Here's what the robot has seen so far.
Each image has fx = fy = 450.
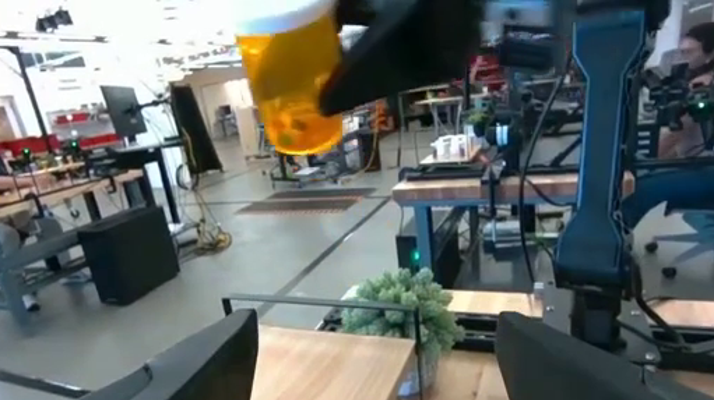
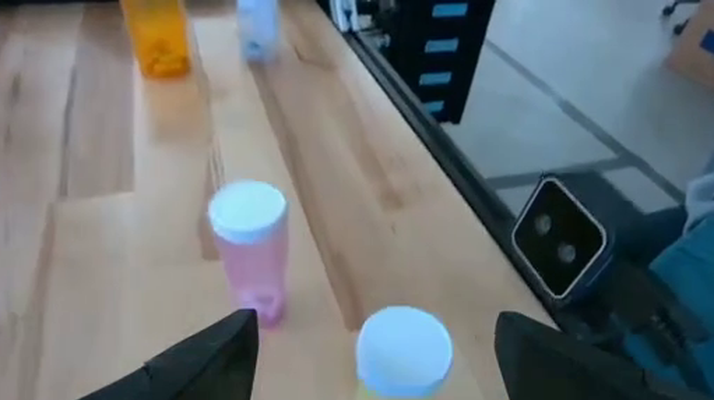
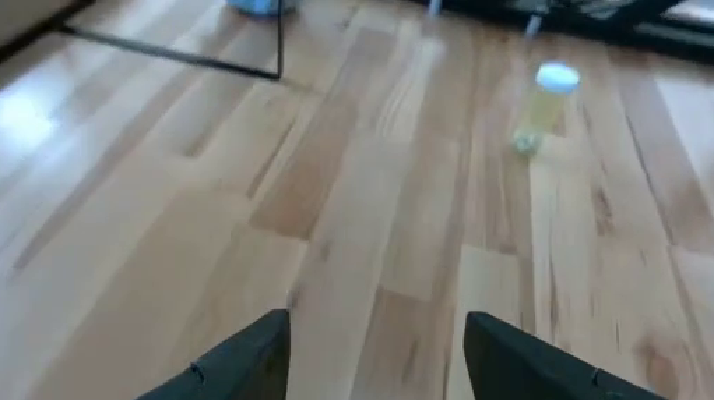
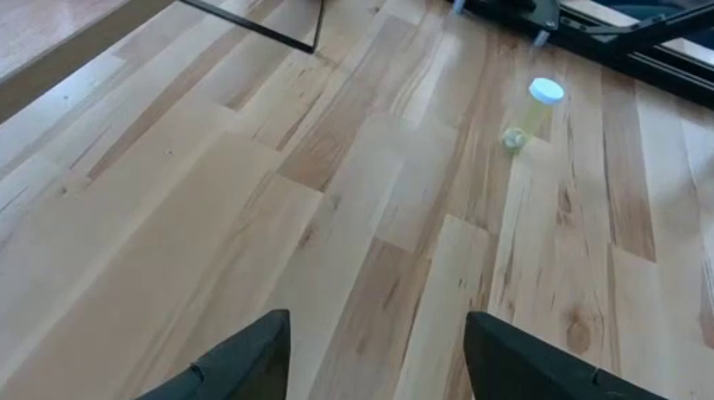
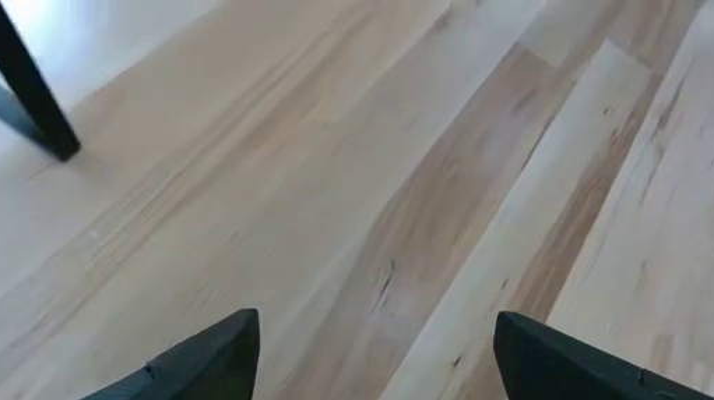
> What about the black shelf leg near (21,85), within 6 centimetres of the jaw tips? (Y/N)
N
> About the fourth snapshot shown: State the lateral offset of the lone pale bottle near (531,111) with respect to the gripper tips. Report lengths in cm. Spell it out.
right fourteen centimetres
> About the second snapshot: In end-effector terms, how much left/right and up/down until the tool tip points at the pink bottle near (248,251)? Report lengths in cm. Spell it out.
left four centimetres, up zero centimetres
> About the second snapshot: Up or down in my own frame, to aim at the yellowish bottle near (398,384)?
down
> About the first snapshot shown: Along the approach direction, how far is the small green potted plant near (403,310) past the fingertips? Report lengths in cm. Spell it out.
thirty-five centimetres
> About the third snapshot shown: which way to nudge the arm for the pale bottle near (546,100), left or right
right
